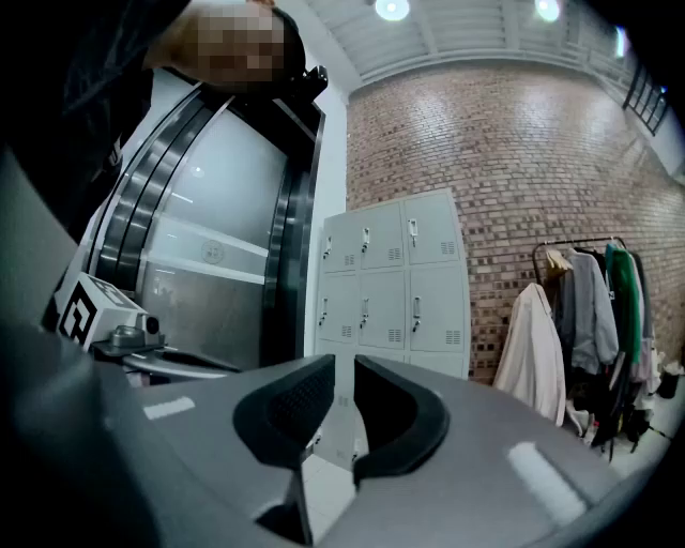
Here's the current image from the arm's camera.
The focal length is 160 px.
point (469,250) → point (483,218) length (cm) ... 30.0
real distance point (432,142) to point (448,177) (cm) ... 52.4
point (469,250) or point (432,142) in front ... point (469,250)
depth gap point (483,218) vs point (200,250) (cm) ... 28.3
